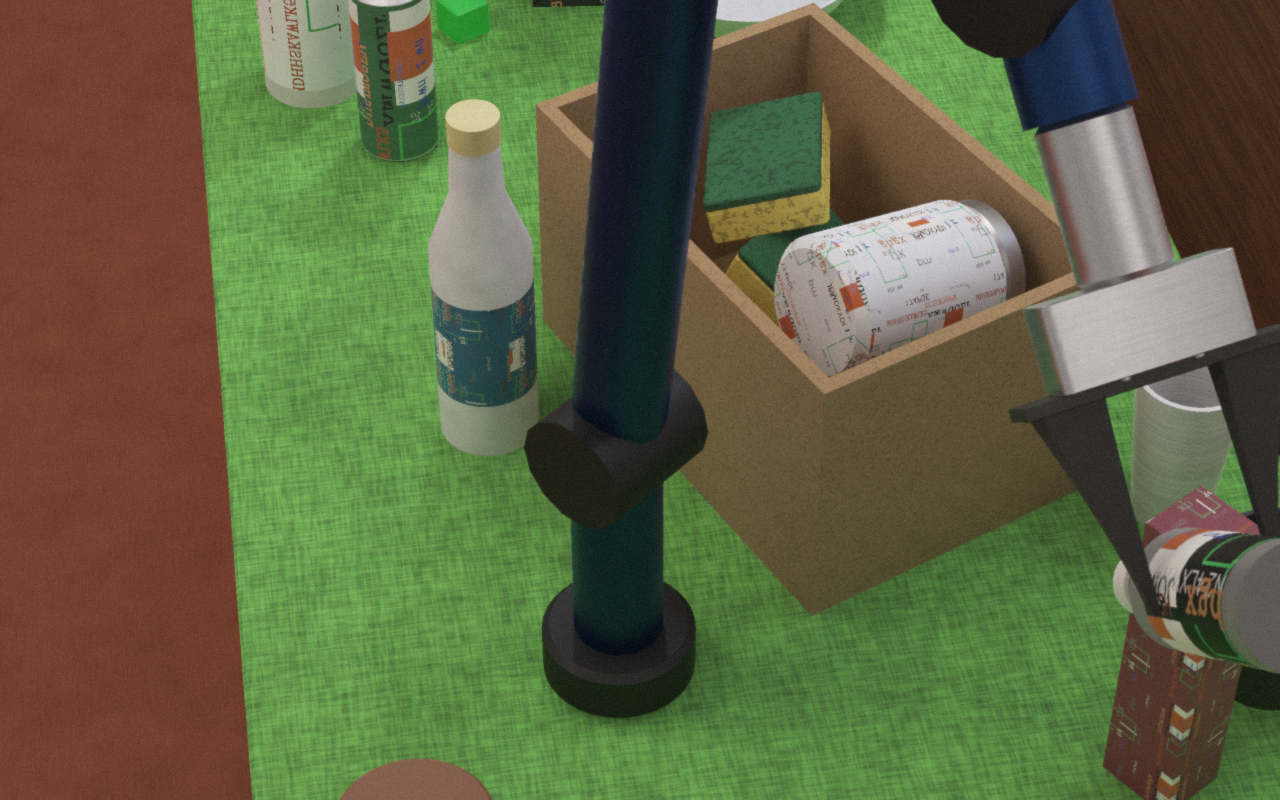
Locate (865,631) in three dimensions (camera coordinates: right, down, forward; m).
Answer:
(0.127, 0.130, 1.504)

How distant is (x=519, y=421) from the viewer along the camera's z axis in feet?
5.250

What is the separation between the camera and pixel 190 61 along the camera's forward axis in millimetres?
3308

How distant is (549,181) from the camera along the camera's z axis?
5.281 ft

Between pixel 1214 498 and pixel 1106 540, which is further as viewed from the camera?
pixel 1106 540

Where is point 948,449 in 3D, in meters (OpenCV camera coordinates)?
(0.172, 0.028, 1.489)

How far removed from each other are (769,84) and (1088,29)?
59.1cm

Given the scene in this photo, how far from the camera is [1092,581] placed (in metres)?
1.532

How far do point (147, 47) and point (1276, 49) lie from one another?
1.691 meters

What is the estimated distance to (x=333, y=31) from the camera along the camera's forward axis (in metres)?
1.832

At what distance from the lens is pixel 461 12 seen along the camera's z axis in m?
1.908

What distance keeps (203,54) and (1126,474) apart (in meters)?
0.742

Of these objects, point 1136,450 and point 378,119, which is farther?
point 378,119

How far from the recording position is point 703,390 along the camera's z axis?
1527 mm

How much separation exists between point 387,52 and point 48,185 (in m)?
1.467

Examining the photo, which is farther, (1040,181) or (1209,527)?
(1040,181)

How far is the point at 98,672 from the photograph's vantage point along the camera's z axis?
2568 millimetres
